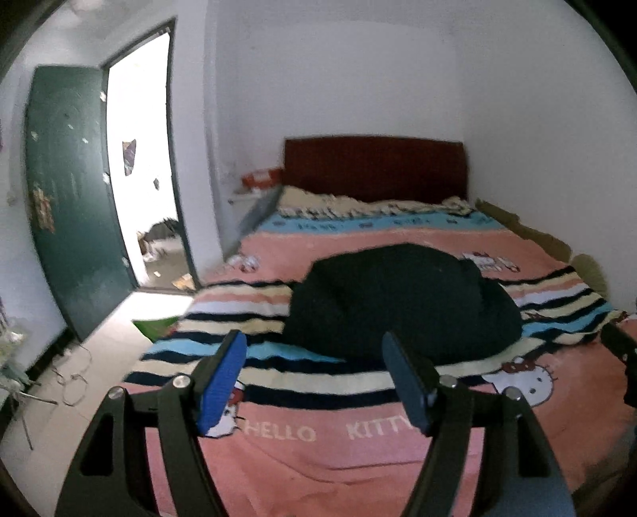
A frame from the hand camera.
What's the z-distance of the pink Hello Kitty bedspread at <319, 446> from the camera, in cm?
About 27.5 cm from the camera.

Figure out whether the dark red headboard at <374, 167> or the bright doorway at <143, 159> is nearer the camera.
Looks like the dark red headboard.

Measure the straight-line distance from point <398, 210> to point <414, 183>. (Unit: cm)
The distance is about 37.9 cm.

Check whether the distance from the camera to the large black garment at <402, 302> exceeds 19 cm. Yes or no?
Yes.

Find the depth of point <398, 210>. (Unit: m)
It's about 1.533 m away.

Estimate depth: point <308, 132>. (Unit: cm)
I'd say 172.6 cm.

